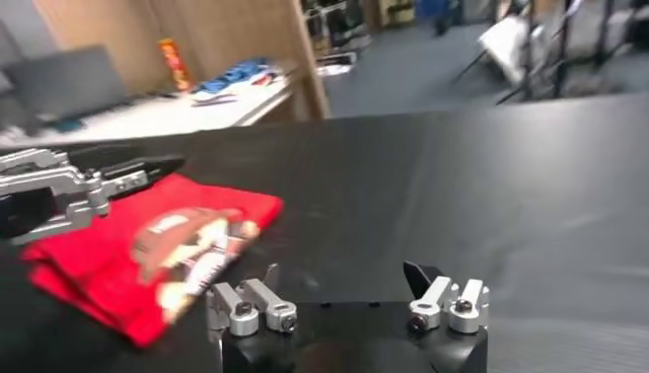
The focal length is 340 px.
From the camera's point of view, is pixel column 55, row 316 more than 20 cm away? True or false?
true
Of the two, pixel column 435, row 317 and pixel column 495, row 176, which one is farther back? Reply in plain English.
Of pixel column 435, row 317 and pixel column 495, row 176, the more distant from the viewpoint is pixel column 495, row 176.
Compute the depth of pixel column 158, row 134 in camera coordinates. (Unit: cm) Reply in plain English.
The photo places pixel column 158, row 134 at a depth of 90.9 cm.
Could you estimate how far pixel column 336, row 158 is from the camera in cm? Reply in plain English.
From the viewpoint of this photo, pixel column 336, row 158 is 51.5 cm away.
Along the viewing direction, how far away is pixel column 57, row 68 in cm? Reply in plain English.
Pixel column 57, row 68 lies at roughly 132.3 cm from the camera.
At what distance from the camera does pixel column 169, row 80 appear in cm? Reply in plain English.
The z-distance from the camera to pixel column 169, row 80 is 190.7 cm.
